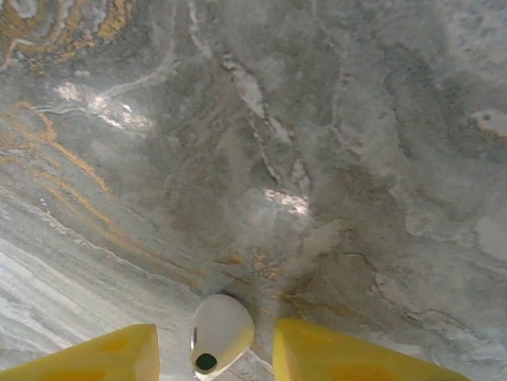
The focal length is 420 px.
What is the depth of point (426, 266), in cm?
7.8
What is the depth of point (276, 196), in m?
0.08
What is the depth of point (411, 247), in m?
0.08
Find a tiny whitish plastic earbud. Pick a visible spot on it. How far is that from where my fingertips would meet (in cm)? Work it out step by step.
Where the fingertips would meet: pixel (216, 341), depth ~ 9.3 cm
Tiny whitish plastic earbud: pixel (223, 334), depth ~ 8.7 cm
Ahead = object depth - fingertip depth = 8.7 - 9.3 = -0.6 cm
Right of the fingertips ~ 0.1 cm
Down from the fingertips ~ -0.4 cm
Total distance = sqrt(ahead**2 + right**2 + down**2) = sqrt((-0.6)**2 + 0.1**2 + (-0.4)**2) = 0.7 cm
